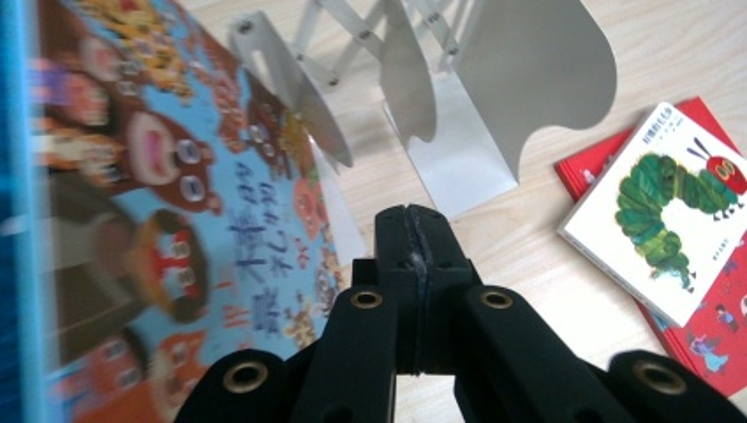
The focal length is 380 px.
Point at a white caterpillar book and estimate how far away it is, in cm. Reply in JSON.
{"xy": [654, 224], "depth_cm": 34.6}
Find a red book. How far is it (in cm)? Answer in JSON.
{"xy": [707, 344], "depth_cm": 33.6}
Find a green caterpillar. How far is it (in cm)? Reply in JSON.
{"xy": [659, 180], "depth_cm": 35.7}
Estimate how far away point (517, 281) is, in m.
0.35
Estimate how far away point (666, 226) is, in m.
0.35
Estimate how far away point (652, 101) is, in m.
0.40
